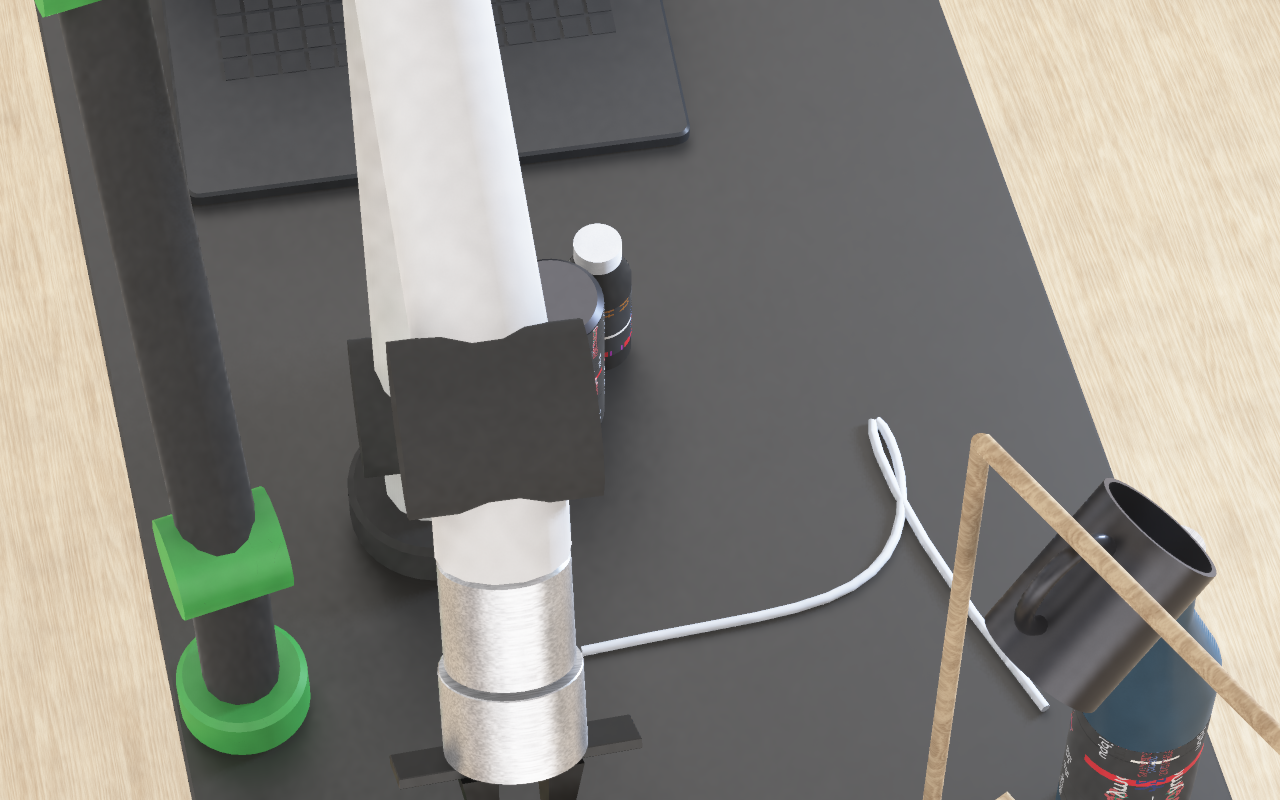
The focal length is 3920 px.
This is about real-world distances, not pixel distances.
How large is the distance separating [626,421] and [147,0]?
0.601 m

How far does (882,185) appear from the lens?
8.455 feet

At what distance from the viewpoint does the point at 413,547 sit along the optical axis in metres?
2.376

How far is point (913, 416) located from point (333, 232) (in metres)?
0.399

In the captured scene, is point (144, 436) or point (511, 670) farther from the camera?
point (144, 436)

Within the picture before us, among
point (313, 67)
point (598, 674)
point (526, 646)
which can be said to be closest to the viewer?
point (526, 646)

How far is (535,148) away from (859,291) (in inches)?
9.30

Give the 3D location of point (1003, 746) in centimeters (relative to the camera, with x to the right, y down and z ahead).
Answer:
(21.7, 20.7, 233.9)

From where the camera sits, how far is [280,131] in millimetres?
2585

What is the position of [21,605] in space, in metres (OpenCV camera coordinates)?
(-0.549, 0.182, 3.479)

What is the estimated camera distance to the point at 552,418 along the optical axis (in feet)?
5.807

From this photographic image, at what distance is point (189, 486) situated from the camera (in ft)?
7.060

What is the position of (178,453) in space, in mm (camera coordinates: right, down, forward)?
(-251, 29, 2136)

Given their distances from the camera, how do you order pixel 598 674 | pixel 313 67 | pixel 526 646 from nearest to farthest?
1. pixel 526 646
2. pixel 598 674
3. pixel 313 67

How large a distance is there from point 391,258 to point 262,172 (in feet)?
1.377

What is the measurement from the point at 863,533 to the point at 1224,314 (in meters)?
1.319

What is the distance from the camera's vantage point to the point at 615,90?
260.6cm

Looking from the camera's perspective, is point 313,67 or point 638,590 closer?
point 638,590

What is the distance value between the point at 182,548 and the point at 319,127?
483mm

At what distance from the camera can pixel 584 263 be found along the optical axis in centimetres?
241.1

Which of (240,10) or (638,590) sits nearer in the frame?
(638,590)

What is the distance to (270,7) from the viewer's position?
2.645m

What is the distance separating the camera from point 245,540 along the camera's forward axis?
2.189 metres
